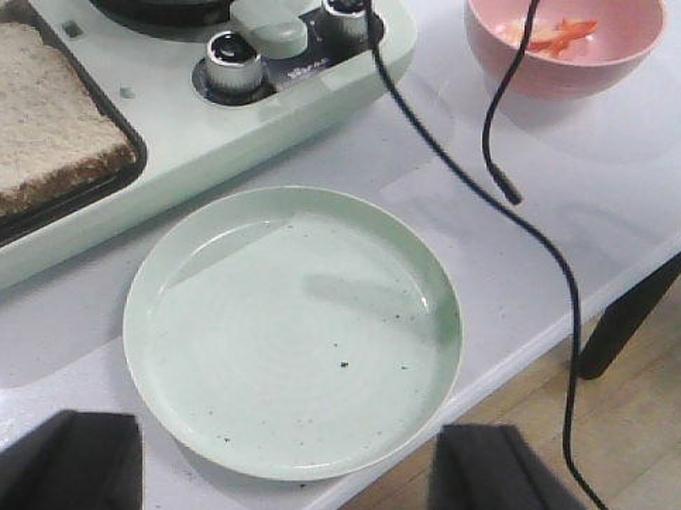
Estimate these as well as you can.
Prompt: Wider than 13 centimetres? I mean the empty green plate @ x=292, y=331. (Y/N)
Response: Y

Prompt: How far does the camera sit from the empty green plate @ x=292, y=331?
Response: 39.2 centimetres

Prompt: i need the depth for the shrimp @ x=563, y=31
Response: 50.1 centimetres

